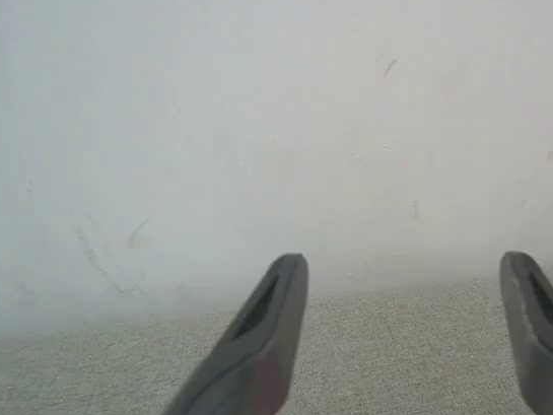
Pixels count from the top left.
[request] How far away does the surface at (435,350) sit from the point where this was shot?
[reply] As far as I can tell, the surface at (435,350) is 28.2 cm from the camera.
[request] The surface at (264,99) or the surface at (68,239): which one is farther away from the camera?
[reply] Of the surface at (264,99) and the surface at (68,239), the one farther from the camera is the surface at (68,239).
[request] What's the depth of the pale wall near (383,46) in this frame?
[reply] The z-distance from the camera to the pale wall near (383,46) is 35.0 cm.
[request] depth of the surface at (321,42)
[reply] The depth of the surface at (321,42) is 35.1 cm.
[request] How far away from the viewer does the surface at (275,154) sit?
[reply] The distance from the camera to the surface at (275,154) is 39.9 cm.
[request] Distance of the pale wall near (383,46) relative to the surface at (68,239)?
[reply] Between the surface at (68,239) and the pale wall near (383,46), the distance is 28.5 cm.
